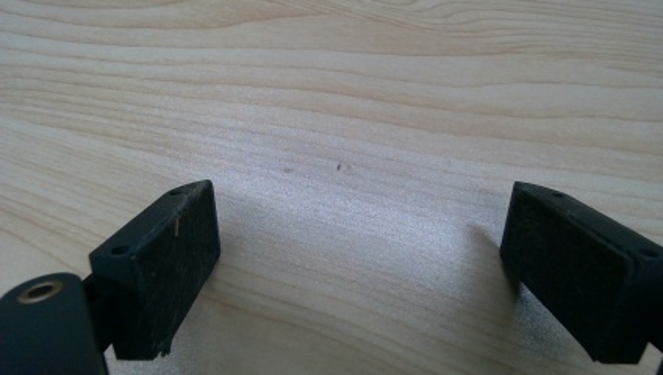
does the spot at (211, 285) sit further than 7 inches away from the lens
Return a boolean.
false
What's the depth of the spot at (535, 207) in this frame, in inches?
I'd estimate 3.0 inches.
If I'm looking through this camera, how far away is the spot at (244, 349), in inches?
Estimated at 3.5 inches.
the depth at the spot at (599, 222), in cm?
Looks like 6.7 centimeters.
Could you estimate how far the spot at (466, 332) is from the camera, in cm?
Roughly 9.0 centimeters from the viewpoint.
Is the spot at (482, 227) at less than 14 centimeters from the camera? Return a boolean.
true
